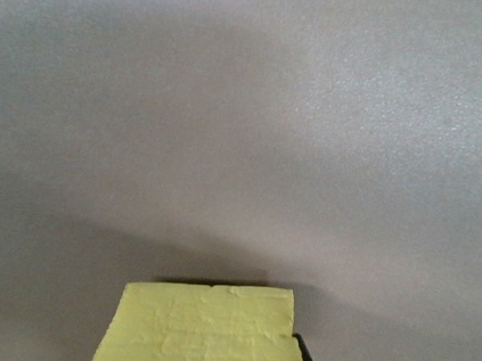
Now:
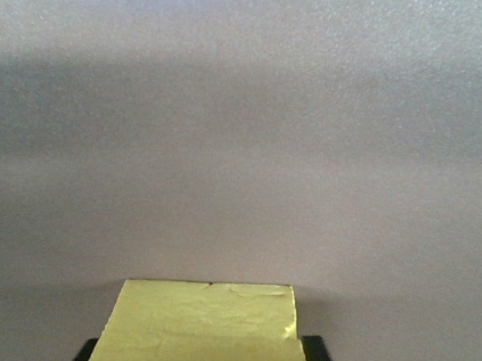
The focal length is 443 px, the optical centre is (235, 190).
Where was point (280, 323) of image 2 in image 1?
moved
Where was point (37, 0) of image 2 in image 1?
out of view
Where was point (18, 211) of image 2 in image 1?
out of view
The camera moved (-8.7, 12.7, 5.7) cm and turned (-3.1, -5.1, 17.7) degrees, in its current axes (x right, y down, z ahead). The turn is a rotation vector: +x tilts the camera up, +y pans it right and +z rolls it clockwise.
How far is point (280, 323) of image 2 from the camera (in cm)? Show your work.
Match in image 1: it moved, so can't triangulate
Depth ≈ 13.9 cm
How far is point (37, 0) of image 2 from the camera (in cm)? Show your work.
Match in image 1: out of view, so can't triangulate
Depth ≈ 13.3 cm
